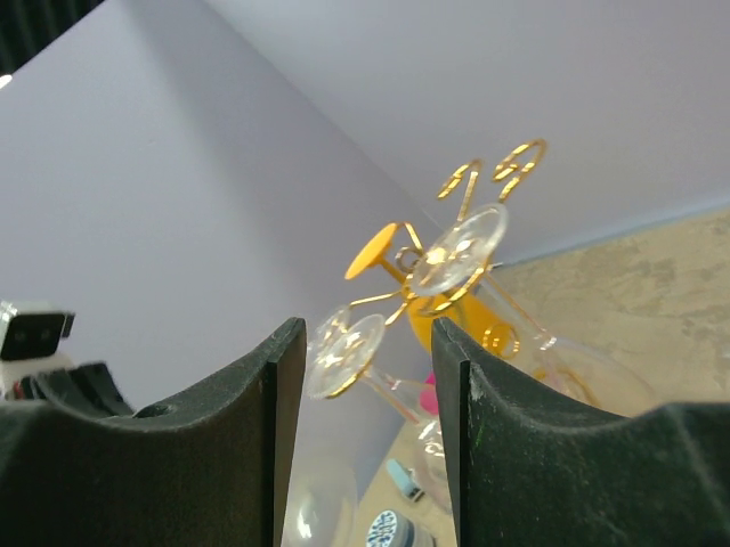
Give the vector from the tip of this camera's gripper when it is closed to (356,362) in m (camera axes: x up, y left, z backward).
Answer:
(-0.037, 0.009, -0.133)

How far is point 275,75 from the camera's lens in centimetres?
91.4

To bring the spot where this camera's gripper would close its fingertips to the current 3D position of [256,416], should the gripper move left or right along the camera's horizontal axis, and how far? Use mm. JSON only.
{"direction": "left", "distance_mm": 21}

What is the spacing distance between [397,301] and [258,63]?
56.4cm

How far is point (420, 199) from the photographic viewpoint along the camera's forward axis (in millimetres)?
1003

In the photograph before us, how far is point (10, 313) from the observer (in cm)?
33.2

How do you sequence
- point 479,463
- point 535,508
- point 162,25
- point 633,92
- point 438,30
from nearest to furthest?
1. point 535,508
2. point 479,463
3. point 633,92
4. point 438,30
5. point 162,25

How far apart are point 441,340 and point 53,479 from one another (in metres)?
0.101

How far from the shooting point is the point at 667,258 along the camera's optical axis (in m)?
0.616

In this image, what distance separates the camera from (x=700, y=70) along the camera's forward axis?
1.707ft

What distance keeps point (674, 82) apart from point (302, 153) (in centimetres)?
63.6

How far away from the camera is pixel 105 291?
0.734m

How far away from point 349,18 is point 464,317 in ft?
1.955

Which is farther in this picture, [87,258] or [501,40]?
[87,258]

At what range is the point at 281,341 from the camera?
0.121 m

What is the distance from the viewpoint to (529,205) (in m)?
0.839

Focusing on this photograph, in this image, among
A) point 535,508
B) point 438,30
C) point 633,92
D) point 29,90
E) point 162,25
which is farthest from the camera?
point 162,25

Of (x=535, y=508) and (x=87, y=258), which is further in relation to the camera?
(x=87, y=258)

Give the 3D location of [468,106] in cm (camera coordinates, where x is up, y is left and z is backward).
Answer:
(28.6, -15.8, -73.7)

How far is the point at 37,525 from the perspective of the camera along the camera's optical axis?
3.6cm

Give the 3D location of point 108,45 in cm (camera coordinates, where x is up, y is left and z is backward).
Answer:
(41.5, 46.7, -78.3)

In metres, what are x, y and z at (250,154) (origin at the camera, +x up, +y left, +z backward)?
(0.244, 0.238, -0.870)

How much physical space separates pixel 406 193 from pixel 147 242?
53.7cm

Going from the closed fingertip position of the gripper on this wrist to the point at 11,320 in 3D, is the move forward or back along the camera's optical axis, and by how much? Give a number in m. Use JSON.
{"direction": "forward", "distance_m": 0.182}

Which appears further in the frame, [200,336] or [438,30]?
[200,336]

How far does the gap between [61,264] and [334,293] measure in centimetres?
46.8

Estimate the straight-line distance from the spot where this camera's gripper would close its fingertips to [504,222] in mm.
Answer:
118
